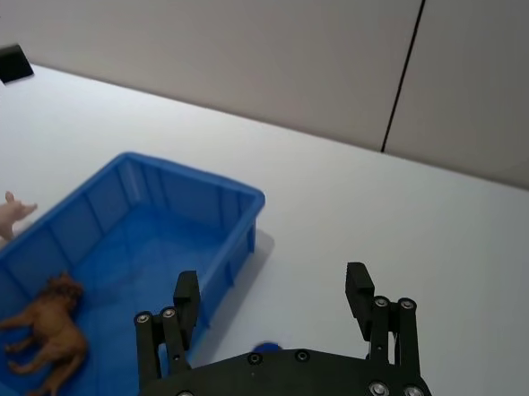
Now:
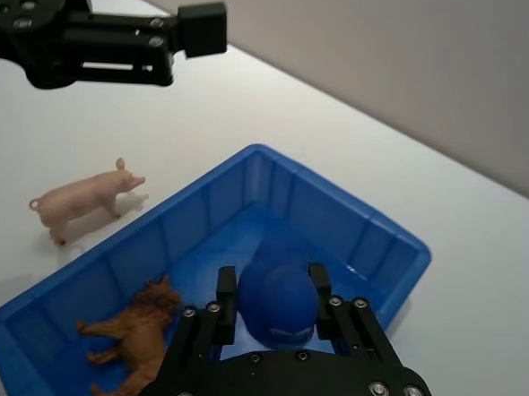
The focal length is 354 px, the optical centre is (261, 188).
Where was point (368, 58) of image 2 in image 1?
[218, 70]
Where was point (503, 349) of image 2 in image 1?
[344, 255]
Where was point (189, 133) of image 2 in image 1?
[77, 164]
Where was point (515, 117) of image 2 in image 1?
[331, 91]
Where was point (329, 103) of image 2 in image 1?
[199, 113]
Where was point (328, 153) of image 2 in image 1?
[202, 152]
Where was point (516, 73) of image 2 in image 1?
[318, 58]
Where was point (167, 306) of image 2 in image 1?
[68, 292]
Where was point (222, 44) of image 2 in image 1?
[33, 72]
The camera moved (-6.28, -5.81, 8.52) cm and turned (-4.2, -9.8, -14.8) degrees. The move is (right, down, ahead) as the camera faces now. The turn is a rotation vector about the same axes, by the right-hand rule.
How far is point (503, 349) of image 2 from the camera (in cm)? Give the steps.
In image 1: (344, 255)
Lens distortion: small
Without the rotation = (344, 255) rotated by (4.2, 9.8, 14.8) degrees = (391, 259)
Shift in x = 391 − 503 = -112 px
Pixels from centre = 391 − 261 = 130 px
Depth = (focal length × move right − pixels from centre × move ahead) ÷ shift = (354 × (-6.28) − 130 × 8.52) ÷ (-112) = (-2223.12 − 1107.6) ÷ (-112) = -3330.72 ÷ (-112) = 29.7 cm
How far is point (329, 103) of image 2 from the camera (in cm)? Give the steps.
In image 1: (199, 113)
Lens distortion: small
Without the rotation = (199, 113) rotated by (4.2, 9.8, 14.8) degrees = (284, 81)
Shift in x = 284 − 329 = -45 px
Pixels from centre = 284 − 261 = 23 px
Depth = (focal length × move right − pixels from centre × move ahead) ÷ shift = (354 × (-6.28) − 23 × 8.52) ÷ (-45) = (-2223.12 − 195.96) ÷ (-45) = -2419.08 ÷ (-45) = 53.8 cm
